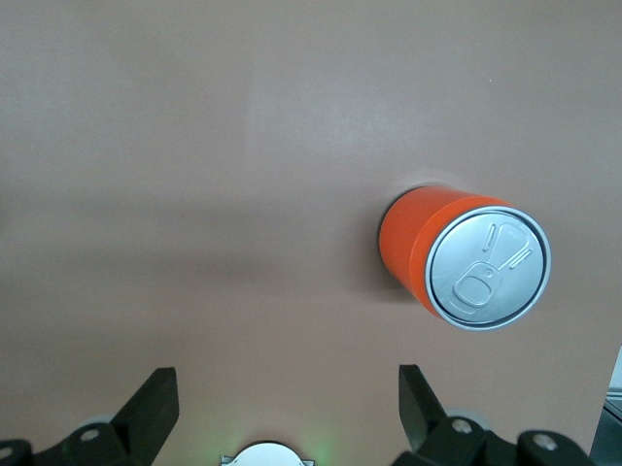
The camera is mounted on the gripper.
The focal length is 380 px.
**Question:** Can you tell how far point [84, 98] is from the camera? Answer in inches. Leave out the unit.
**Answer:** 22.9

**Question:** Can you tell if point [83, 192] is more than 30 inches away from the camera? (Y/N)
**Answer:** N

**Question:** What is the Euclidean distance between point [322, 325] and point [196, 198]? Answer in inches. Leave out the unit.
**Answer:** 12.4

